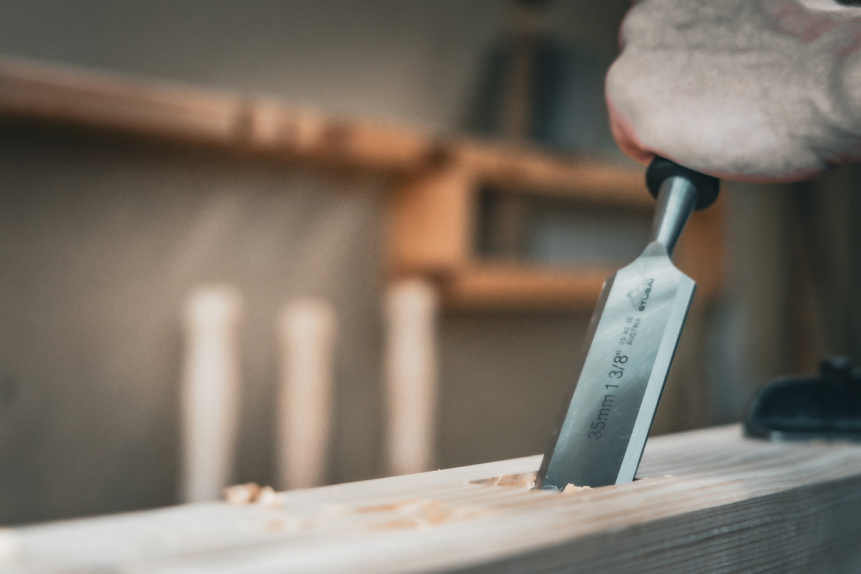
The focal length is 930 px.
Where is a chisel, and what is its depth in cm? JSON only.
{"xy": [628, 346], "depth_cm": 35.9}
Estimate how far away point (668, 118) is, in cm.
37.5
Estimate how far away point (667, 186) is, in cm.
38.0
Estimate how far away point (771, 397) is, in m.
0.480
